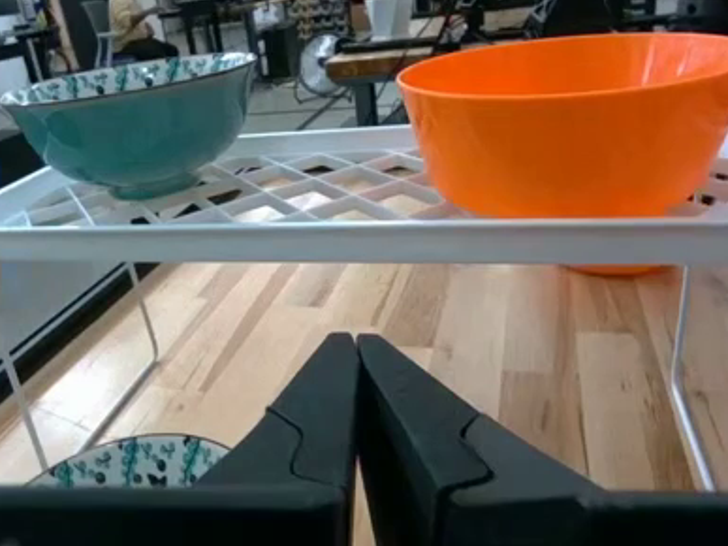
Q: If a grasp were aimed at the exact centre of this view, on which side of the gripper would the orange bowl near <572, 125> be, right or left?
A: Right.
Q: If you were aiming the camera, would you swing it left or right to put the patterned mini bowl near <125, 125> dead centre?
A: Left.
